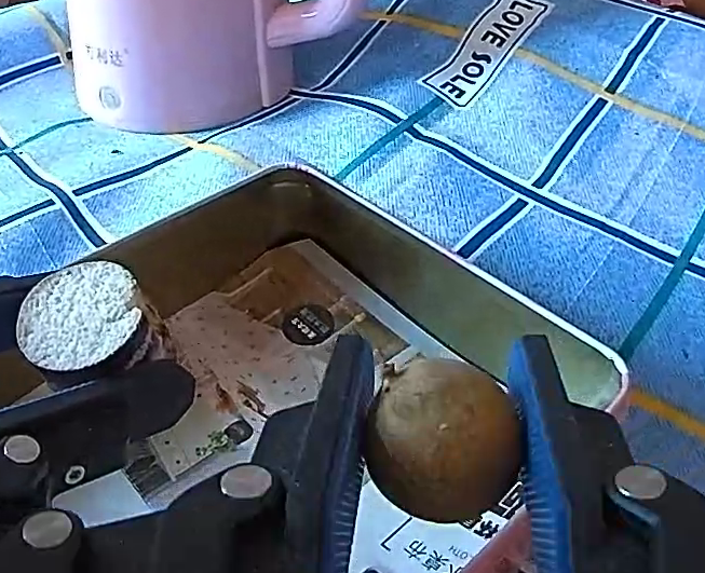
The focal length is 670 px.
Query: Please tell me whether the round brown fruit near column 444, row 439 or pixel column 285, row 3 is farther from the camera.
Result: pixel column 285, row 3
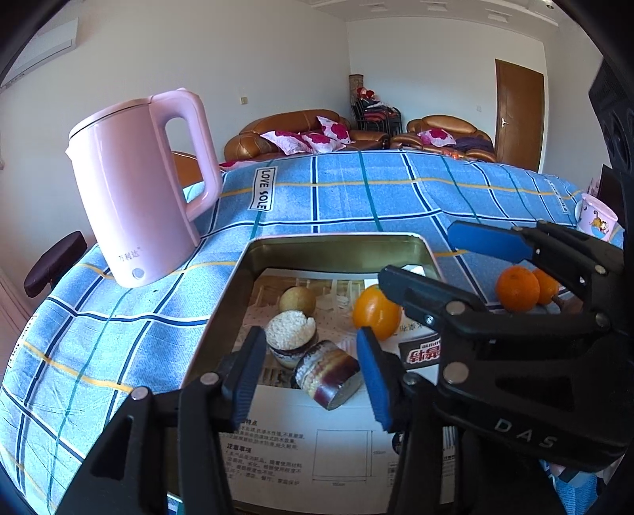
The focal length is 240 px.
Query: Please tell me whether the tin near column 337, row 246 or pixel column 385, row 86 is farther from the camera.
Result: pixel column 385, row 86
